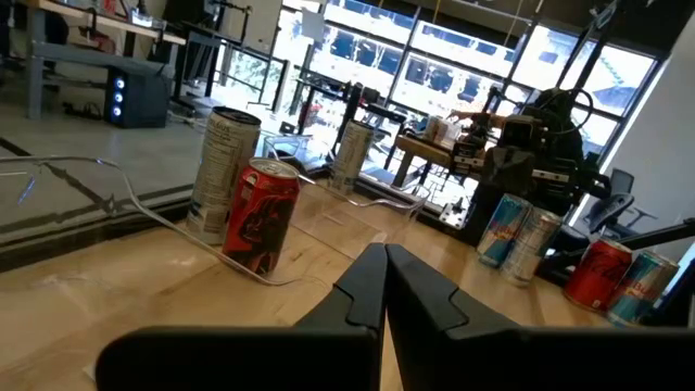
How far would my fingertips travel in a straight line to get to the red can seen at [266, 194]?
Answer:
approx. 0.273 m
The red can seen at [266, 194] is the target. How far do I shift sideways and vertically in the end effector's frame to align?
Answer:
0.098 m left / 0.065 m down
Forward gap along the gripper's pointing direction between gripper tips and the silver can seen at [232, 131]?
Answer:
approx. 0.279 m
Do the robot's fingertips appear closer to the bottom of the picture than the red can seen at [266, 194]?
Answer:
yes
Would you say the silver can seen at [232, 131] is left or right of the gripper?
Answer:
left
